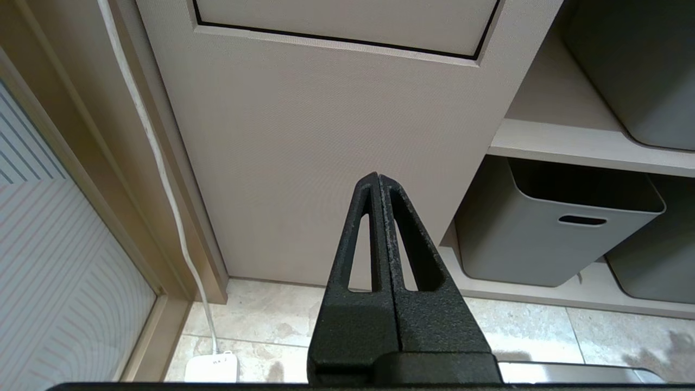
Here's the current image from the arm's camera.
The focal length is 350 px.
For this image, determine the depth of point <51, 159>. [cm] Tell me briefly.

About 37.5 cm from the camera.

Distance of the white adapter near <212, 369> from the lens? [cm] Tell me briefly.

It's roughly 66.3 cm from the lens.

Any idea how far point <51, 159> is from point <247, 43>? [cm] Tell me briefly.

I get 24.2 cm.

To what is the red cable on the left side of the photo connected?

The cable on the left is white rather than red, and it leads to a white device on the floor.

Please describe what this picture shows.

The picture shows a black gripper in front of a pale panel, with grey bins on shelves to the right, a white cable running down to a white device on the left, and a light tiled floor below.

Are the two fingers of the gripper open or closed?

The gripper's fingers are closed, with their tips together.

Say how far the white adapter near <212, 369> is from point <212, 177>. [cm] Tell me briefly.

About 37.7 cm, straight-line.

